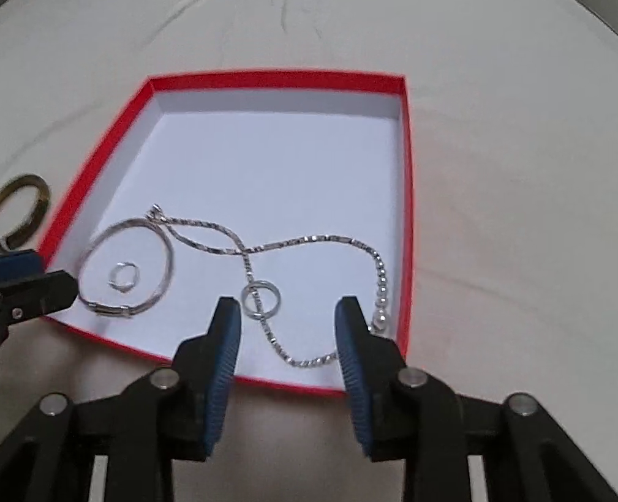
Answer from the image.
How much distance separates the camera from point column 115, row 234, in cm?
Looks like 22.8 centimeters.
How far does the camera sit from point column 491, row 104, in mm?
Its depth is about 285 millimeters.
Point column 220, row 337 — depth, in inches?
Point column 220, row 337 sits about 3.8 inches away.
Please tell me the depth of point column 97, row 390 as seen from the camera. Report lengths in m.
About 0.174 meters.
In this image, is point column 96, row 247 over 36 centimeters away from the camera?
No
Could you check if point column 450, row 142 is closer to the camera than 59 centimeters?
Yes
